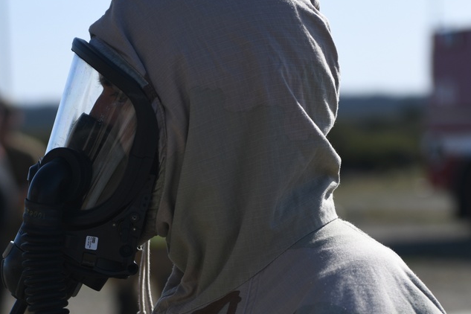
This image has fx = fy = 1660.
Can you estimate how far the gas mask at 41,285 is from the gas mask face shield at 94,173? Answer: 10cm
distance camera the gas mask at 41,285 Answer: 129cm
Estimate the distance from the camera to the gas mask face shield at 94,173. Answer: 129cm
Is the gas mask lens less than 200cm out from the lens? Return a boolean. Answer: true
The point at 256,120 — depth? Answer: 122cm
Give me the direct distance from the point at 68,176 to the gas mask lens at 96,127. Answer: 4cm
the point at 181,201 further than 51cm from cam
Return a boolean. Answer: true
Work out how far the point at 243,147 is from the camera's viewpoint. Answer: 122cm
